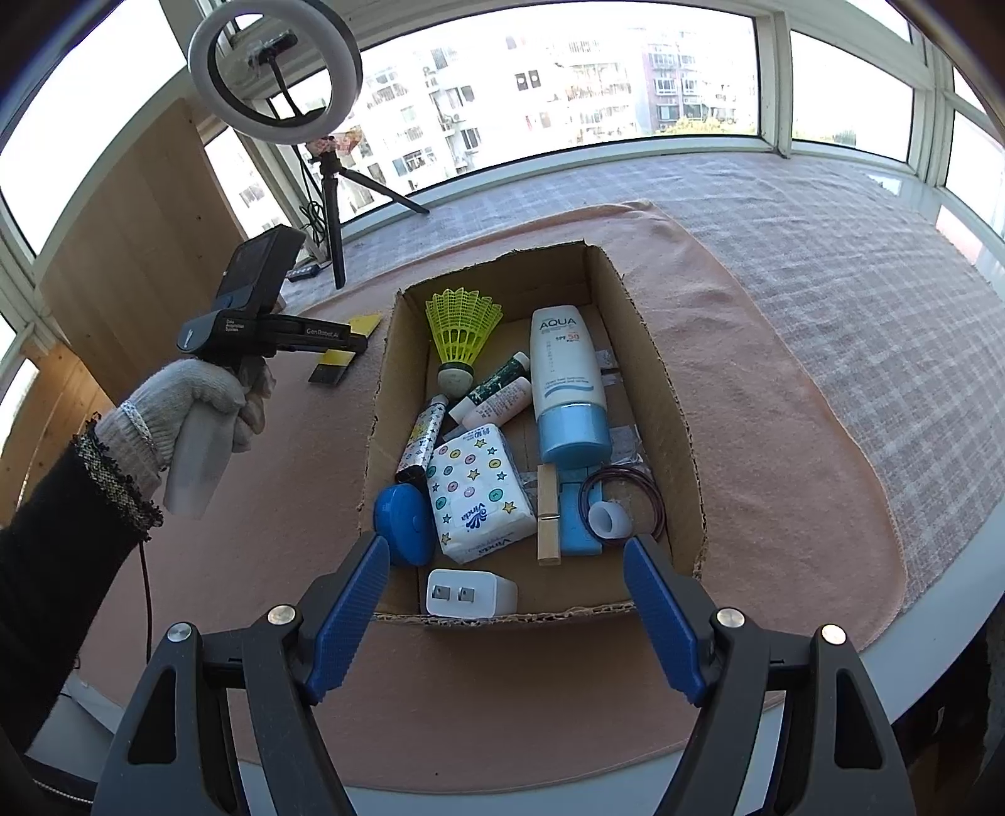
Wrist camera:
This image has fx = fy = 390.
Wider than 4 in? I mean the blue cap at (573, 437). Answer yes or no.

no

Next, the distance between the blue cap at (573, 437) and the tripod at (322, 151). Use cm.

48.7 cm

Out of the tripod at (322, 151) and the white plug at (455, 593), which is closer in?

the white plug

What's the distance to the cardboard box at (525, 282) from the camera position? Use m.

0.306 m

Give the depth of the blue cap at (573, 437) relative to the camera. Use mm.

219 mm

